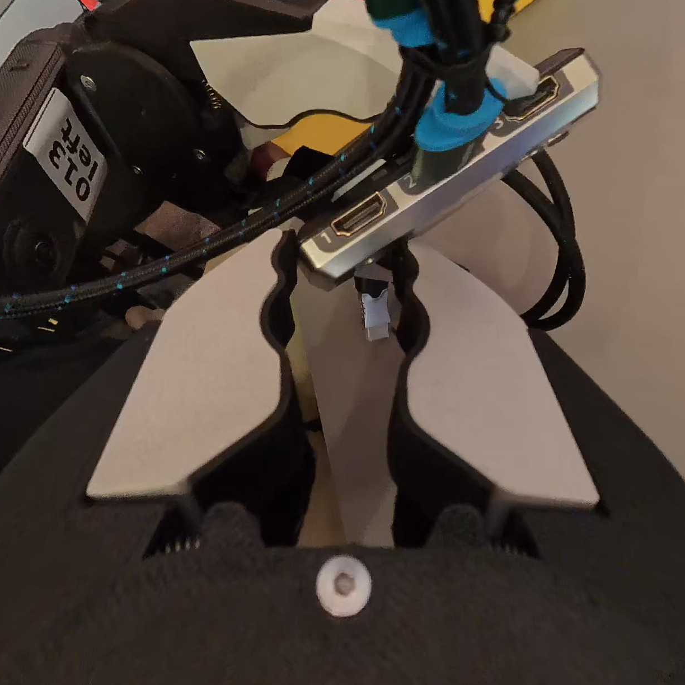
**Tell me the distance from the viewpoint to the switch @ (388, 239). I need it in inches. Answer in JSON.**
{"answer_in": 4.7}

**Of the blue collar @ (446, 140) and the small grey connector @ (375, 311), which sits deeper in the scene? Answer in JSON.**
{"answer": "small grey connector"}

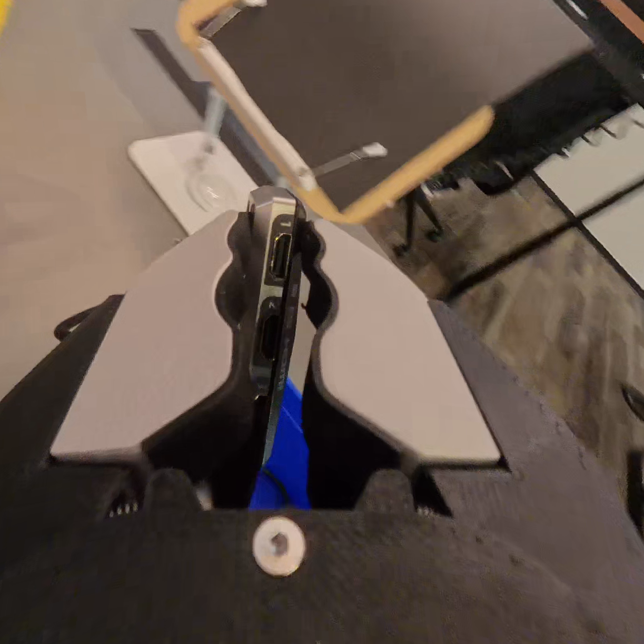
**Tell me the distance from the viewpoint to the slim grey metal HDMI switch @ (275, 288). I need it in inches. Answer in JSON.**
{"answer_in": 5.2}

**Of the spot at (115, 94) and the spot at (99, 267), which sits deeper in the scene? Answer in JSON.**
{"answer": "spot at (115, 94)"}

